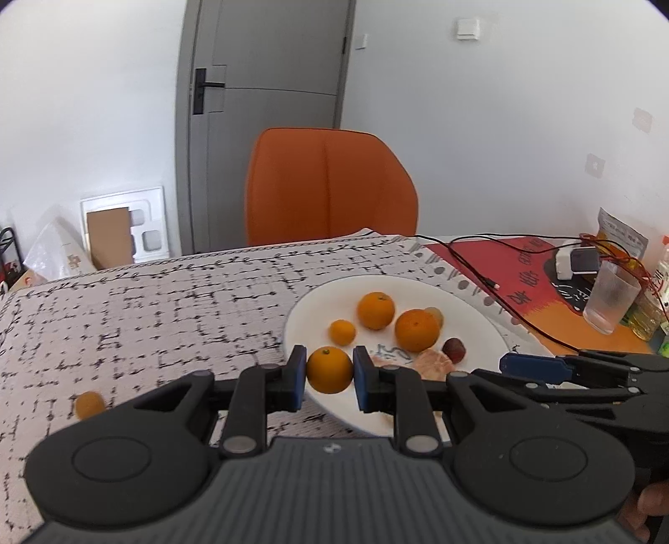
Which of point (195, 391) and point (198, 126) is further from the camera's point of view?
point (198, 126)

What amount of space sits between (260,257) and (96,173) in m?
1.36

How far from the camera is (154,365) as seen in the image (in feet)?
0.76

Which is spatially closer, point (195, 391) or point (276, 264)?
point (195, 391)

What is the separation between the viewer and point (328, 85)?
4.767 feet

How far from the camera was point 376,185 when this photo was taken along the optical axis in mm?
794

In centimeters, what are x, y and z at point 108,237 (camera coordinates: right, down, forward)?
(-111.5, -21.1, 125.2)

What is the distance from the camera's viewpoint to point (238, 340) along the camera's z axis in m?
0.28

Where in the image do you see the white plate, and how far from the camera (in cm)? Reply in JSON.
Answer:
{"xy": [473, 331], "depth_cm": 29.0}

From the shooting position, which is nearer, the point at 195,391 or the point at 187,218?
the point at 195,391

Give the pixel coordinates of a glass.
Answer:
[611, 299]

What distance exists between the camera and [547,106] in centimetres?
61.6

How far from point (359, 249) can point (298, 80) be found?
4.429ft

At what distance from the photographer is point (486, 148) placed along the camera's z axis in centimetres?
85.7

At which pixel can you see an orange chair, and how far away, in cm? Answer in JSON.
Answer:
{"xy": [330, 184], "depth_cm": 76.0}

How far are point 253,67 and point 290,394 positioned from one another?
1.61 meters

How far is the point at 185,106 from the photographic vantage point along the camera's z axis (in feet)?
3.90

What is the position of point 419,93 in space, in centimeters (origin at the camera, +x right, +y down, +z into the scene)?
(34.8, -74.0, 104.7)

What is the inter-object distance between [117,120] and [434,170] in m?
1.44

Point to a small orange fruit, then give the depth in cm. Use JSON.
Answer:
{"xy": [89, 405], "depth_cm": 16.3}

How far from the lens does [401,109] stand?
1.16 m
